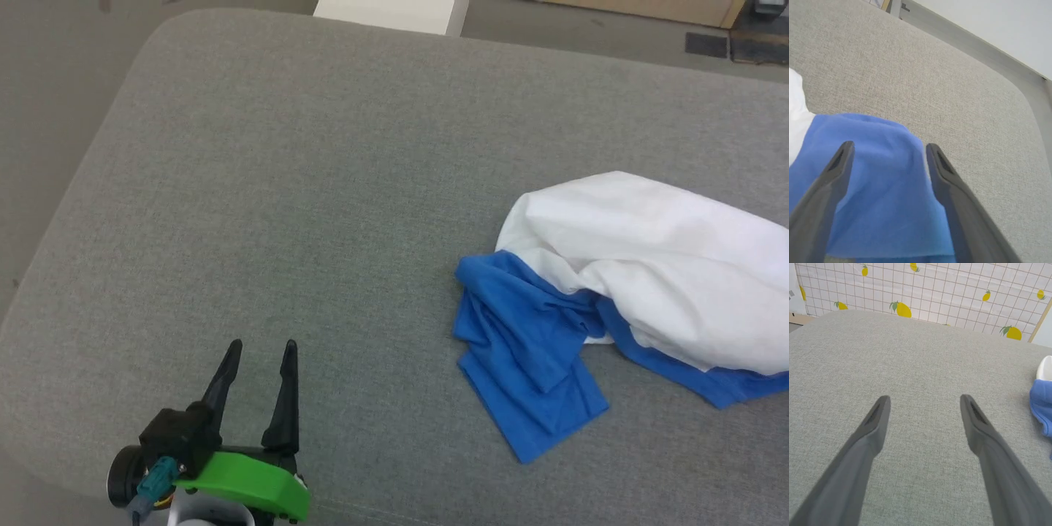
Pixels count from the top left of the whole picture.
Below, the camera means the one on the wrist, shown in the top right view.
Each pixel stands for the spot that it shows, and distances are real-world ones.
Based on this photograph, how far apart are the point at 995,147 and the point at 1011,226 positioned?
92mm

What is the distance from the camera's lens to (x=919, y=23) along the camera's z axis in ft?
3.08

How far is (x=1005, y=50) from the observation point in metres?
1.08

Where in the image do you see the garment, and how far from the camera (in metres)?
[883,198], 0.105 metres

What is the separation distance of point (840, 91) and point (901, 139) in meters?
0.09

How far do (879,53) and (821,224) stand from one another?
194 mm

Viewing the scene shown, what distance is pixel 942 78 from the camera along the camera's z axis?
25.3 centimetres

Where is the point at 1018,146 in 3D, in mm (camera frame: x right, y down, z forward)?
(137, 21, 292)

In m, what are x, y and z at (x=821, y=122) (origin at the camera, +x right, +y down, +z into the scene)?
(-0.072, -0.007, 0.124)

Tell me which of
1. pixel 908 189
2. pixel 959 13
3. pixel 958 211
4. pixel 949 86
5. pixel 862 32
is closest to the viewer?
pixel 958 211

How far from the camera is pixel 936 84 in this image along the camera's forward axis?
0.24 m

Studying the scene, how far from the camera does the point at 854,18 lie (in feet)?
0.70

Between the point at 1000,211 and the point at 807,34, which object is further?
the point at 1000,211

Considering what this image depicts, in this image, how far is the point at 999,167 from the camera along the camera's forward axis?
24.8cm

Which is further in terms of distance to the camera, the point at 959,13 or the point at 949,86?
the point at 959,13

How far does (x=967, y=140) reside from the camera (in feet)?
0.76

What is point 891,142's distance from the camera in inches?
4.38

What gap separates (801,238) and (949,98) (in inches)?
8.62
